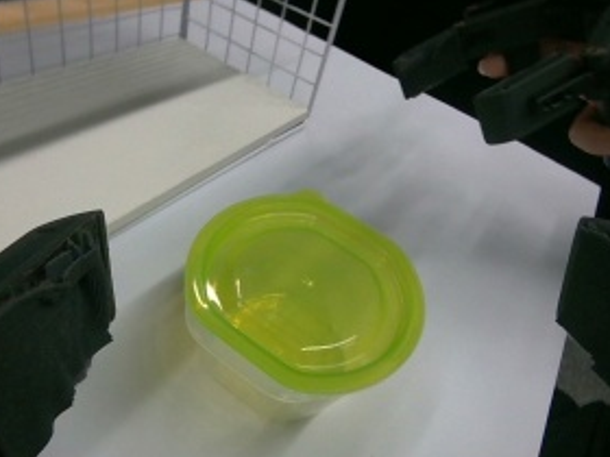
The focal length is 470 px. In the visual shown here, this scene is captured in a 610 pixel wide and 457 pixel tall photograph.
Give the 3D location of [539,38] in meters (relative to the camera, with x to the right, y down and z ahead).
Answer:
(0.121, -0.099, 0.244)

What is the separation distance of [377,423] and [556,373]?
128mm

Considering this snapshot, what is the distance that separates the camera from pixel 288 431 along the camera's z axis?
217mm

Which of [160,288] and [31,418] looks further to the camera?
[160,288]

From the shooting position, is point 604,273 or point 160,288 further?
point 160,288

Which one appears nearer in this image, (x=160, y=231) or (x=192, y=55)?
(x=160, y=231)

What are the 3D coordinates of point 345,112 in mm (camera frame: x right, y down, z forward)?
(38, -112, 451)

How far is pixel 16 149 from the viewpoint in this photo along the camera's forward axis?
0.28 meters

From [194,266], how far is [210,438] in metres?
0.08

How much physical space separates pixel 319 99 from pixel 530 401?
0.31m

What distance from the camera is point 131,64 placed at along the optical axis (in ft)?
1.25

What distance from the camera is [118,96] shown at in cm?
34.5

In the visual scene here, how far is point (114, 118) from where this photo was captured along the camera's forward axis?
1.066ft

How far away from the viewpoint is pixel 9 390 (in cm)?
6.1

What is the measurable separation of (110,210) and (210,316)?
0.12 meters

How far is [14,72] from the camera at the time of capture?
1.164ft

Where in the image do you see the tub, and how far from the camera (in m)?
[303, 299], 0.223 m

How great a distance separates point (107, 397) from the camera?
20.5cm
